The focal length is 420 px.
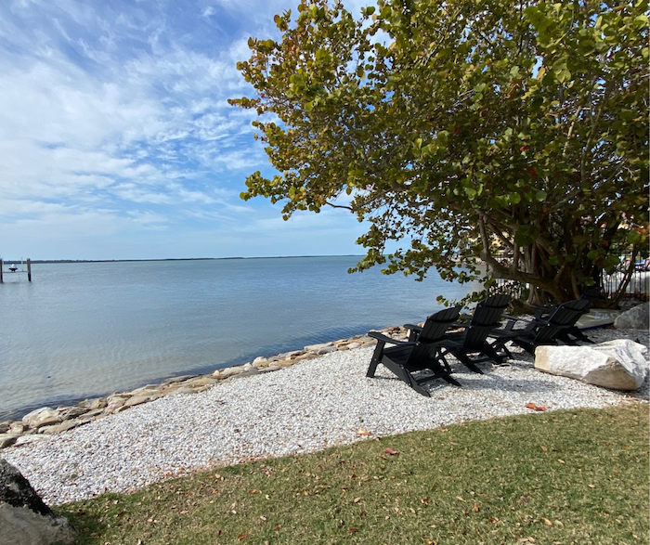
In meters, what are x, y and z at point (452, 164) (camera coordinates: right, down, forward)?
(1.87, -1.58, 6.18)

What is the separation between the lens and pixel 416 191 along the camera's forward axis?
6.16 meters

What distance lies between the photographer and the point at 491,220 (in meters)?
9.70

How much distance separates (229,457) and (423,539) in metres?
2.00

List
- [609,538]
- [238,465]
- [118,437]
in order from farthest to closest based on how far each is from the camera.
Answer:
[118,437]
[238,465]
[609,538]

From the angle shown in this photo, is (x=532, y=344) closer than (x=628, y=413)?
No

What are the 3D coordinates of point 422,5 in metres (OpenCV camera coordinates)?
(1.29, -3.51, 5.55)

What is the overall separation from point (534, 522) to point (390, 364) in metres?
3.18

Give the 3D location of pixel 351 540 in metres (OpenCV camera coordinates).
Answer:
(0.17, 1.69, 2.66)

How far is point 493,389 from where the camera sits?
551 cm

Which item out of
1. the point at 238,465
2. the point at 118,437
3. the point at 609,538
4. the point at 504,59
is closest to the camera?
the point at 609,538

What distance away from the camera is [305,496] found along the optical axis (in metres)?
3.17

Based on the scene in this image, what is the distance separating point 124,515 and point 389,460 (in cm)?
210

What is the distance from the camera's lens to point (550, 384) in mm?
5613

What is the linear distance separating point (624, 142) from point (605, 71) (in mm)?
1107

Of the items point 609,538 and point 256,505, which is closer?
point 609,538

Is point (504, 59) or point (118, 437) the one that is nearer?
point (118, 437)

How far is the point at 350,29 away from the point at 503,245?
7.45 m

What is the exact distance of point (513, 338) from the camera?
22.4 ft

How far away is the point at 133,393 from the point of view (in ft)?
28.7

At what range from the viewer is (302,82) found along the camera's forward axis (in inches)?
216

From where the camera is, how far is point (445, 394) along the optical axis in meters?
5.36

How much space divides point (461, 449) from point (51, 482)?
3629 mm
